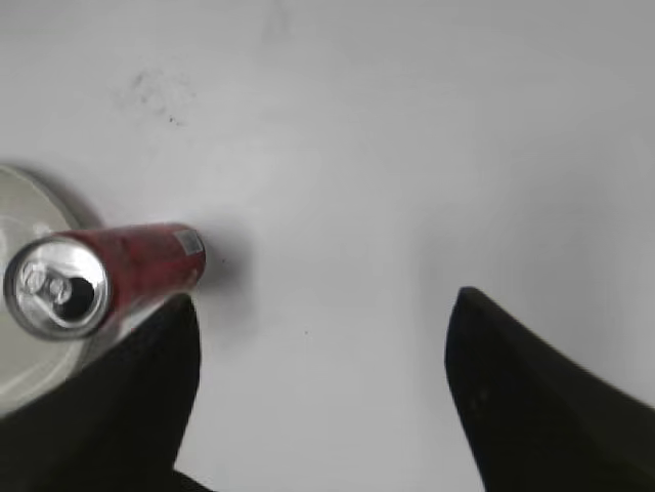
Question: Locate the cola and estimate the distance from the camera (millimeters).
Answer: (112, 272), 251 mm

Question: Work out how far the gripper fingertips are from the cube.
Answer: I don't see any cube in this image.

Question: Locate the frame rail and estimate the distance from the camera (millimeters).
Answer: I can't spot any frame rail.

